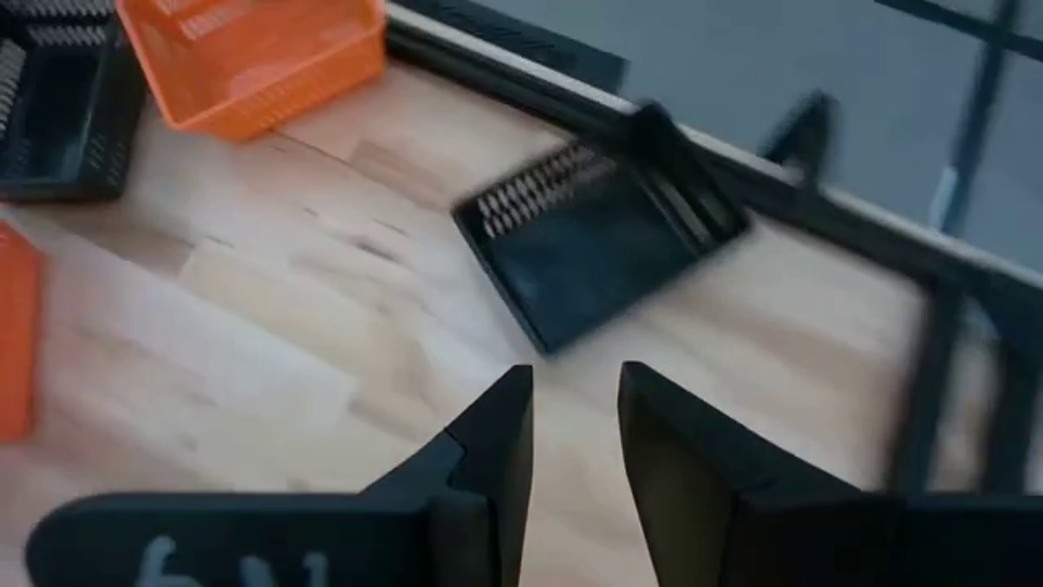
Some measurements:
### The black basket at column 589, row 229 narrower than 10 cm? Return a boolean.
false

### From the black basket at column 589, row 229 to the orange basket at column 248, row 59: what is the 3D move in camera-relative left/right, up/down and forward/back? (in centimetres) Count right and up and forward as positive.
[-25.9, 13.4, 2.5]

